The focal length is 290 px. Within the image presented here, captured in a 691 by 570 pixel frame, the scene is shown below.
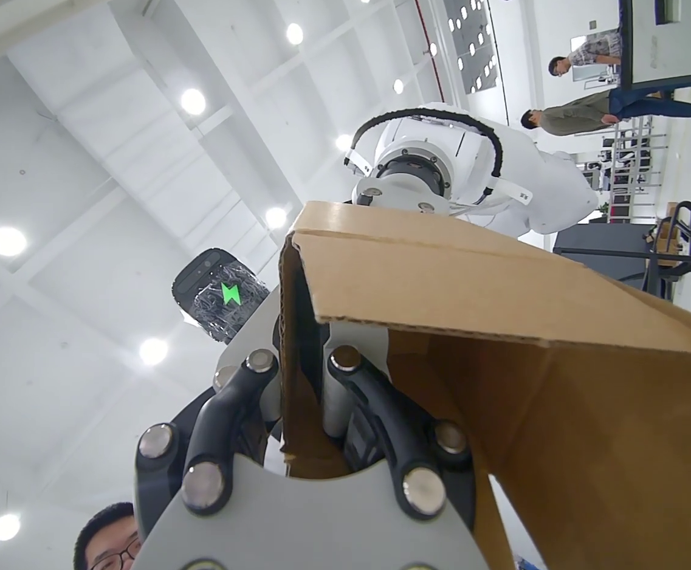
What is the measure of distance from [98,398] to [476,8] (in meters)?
8.77

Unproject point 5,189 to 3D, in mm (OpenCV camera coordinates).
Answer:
(-4296, -1225, 3112)

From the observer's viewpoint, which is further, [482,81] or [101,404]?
[482,81]

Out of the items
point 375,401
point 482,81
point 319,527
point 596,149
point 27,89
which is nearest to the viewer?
point 319,527

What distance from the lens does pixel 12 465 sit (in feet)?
10.76

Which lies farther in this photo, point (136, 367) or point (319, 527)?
point (136, 367)

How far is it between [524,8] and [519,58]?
71.6 cm

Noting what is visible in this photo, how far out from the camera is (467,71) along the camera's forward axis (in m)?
5.68

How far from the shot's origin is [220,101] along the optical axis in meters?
4.19

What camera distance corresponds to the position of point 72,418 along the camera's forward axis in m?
3.60

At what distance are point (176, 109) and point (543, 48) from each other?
576.7 cm

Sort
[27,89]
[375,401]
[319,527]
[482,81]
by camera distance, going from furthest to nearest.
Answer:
[482,81]
[27,89]
[375,401]
[319,527]

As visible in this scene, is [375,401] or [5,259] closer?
[375,401]

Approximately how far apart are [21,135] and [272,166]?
324.4 cm

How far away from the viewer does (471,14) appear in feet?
16.65

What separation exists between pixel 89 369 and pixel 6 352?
100.5 centimetres

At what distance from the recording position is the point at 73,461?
361.0 cm

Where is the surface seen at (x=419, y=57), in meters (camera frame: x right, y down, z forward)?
(1.411, -4.402, 5.618)

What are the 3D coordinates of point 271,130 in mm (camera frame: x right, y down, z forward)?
(-1124, -2301, 4287)

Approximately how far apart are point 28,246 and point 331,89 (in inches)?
192.27

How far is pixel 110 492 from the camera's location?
3.81 meters

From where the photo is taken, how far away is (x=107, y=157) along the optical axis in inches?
139.65

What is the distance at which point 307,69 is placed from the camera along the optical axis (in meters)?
4.40
